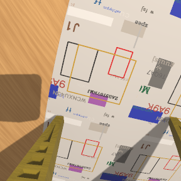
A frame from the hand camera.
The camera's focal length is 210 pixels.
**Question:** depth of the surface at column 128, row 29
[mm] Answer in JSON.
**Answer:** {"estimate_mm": 109}

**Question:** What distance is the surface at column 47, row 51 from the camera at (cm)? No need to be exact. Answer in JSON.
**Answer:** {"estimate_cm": 12}

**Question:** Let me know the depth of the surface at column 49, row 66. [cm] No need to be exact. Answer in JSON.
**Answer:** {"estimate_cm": 12}

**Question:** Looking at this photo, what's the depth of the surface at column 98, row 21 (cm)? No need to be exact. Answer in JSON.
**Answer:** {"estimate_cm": 11}

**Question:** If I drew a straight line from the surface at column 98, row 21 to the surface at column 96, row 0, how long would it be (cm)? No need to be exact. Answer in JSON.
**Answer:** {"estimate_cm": 1}

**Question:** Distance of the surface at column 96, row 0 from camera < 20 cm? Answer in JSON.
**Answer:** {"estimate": true}

